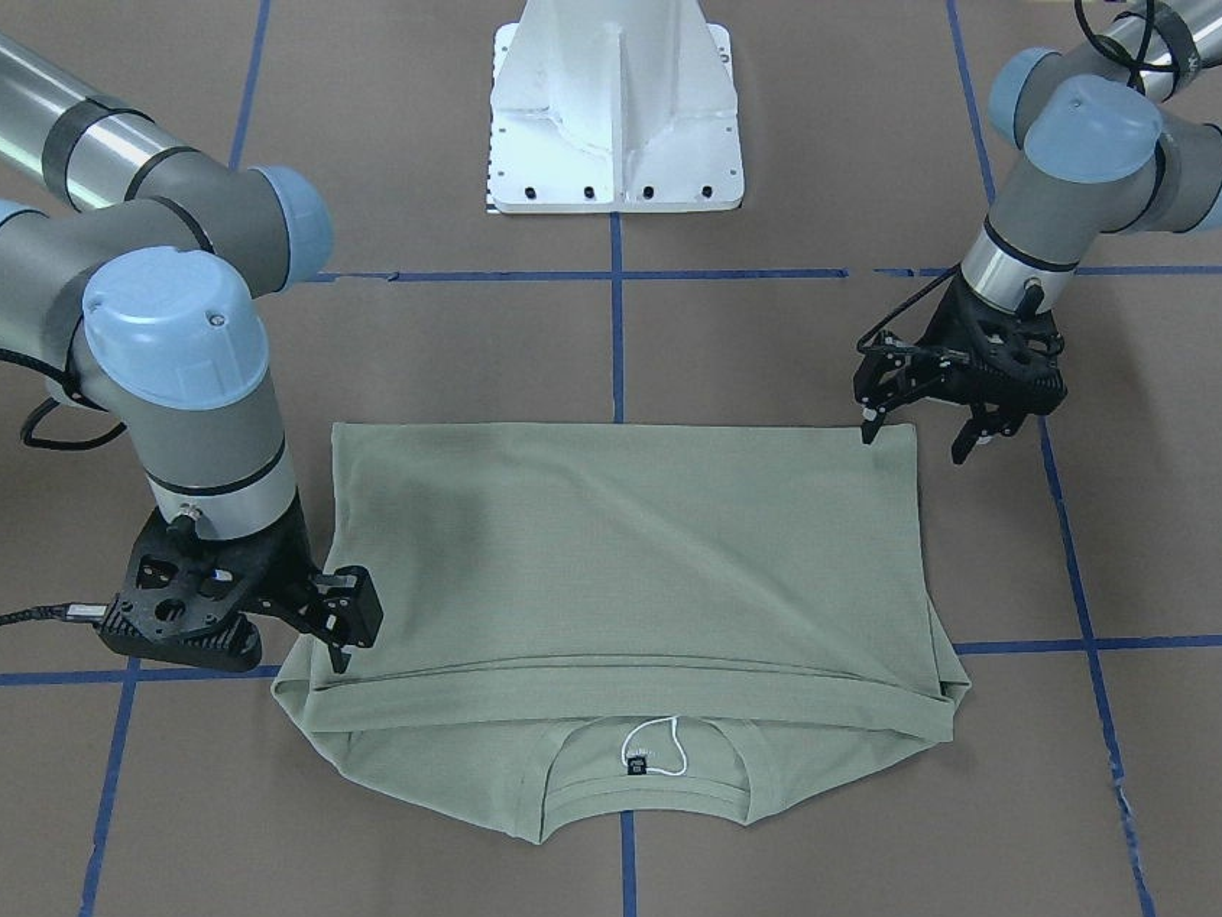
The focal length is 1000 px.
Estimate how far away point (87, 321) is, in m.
0.470
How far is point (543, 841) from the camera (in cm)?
76.9
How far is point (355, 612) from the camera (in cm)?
65.4
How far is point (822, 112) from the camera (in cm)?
111.2
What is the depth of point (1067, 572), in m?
0.886
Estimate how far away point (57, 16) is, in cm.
111.8
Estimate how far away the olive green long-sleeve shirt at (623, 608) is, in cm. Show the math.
Real size: about 32.7 cm
Opposite edges: (623, 424), (623, 793)
Size in pixels = 793 - 424 = 369 px
Distance = focal length * real size / size in pixels = 1000 * 32.7 / 369 = 88.6 cm
